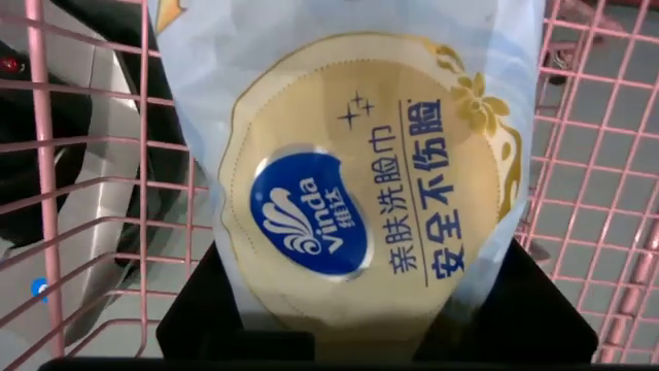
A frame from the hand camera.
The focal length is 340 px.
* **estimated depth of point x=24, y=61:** 541 mm
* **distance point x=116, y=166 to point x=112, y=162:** 9 mm
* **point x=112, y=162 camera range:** 593 mm
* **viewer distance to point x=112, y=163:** 594 mm
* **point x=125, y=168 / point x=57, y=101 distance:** 154 mm
